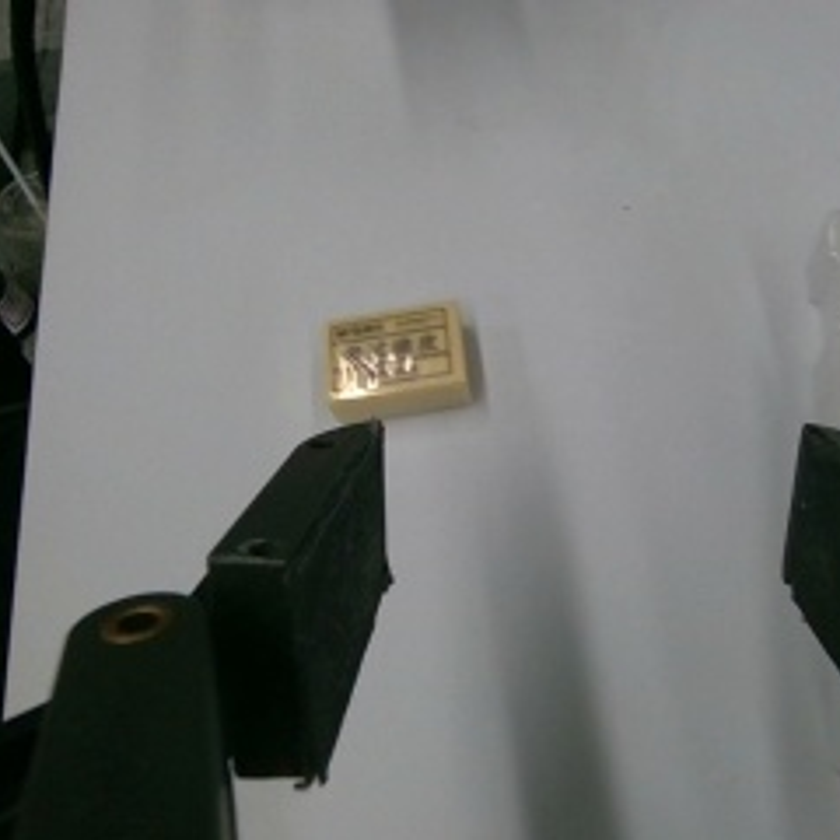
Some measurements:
check: width of the small yellowish eraser < 0.51 inches? -> nope
